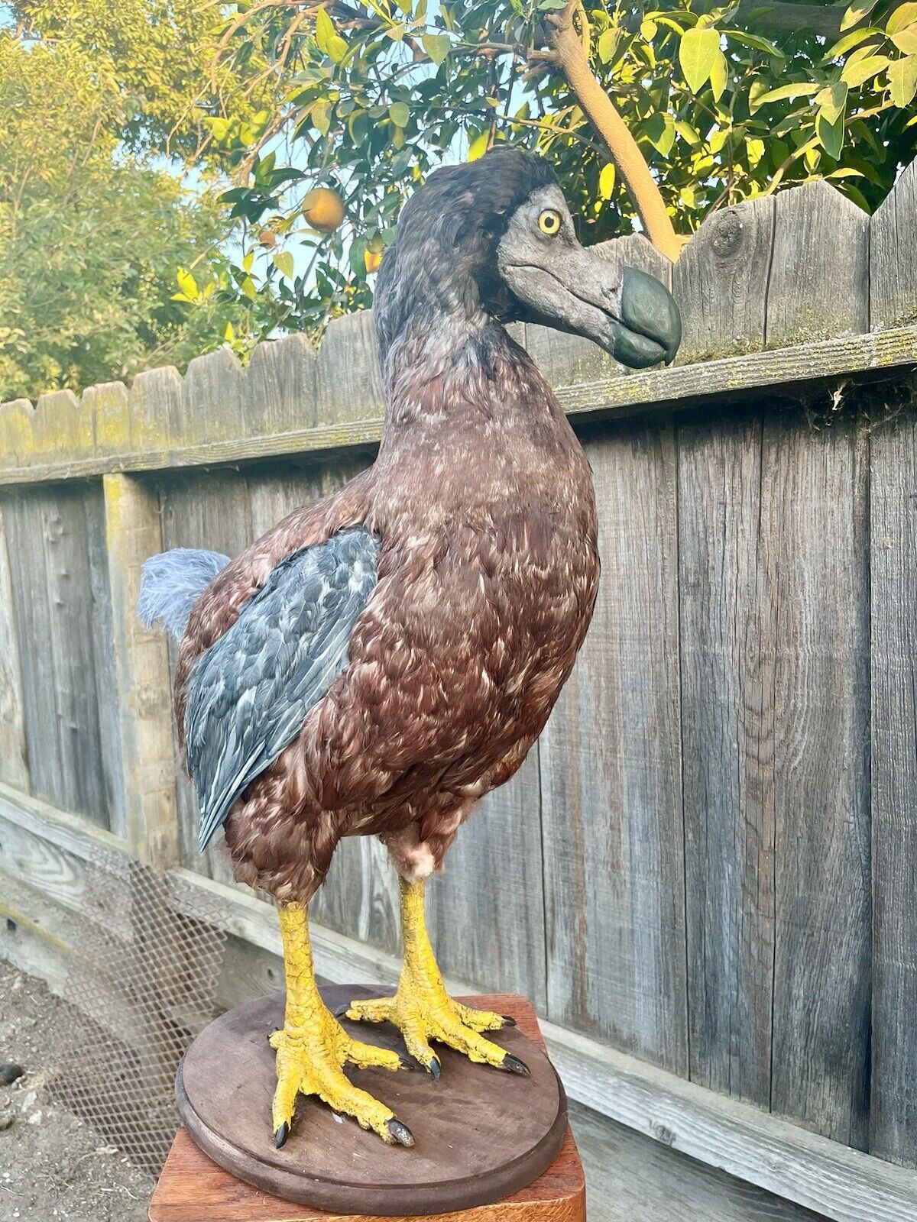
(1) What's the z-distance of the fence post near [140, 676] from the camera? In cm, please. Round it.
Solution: 331
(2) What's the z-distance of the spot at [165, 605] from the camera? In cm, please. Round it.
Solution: 205
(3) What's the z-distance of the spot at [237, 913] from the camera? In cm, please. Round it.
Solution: 316
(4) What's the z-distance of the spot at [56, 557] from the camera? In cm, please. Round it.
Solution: 375
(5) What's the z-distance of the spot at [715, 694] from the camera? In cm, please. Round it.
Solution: 217
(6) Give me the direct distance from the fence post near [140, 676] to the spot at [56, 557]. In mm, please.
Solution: 626
